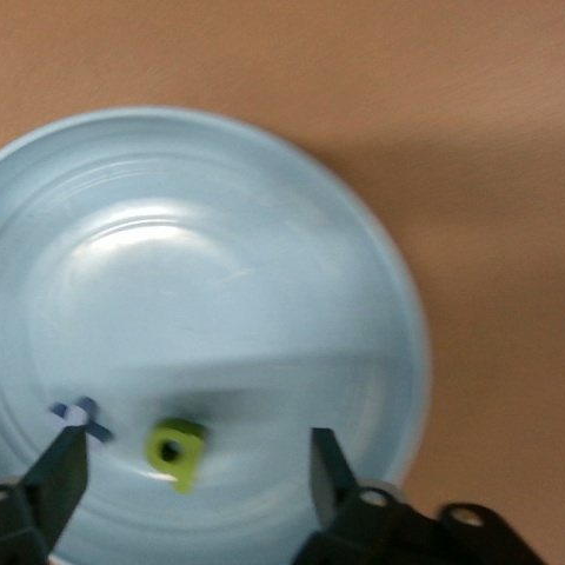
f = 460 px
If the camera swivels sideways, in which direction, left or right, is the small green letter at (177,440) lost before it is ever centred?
right
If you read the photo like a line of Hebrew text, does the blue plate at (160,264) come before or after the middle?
after
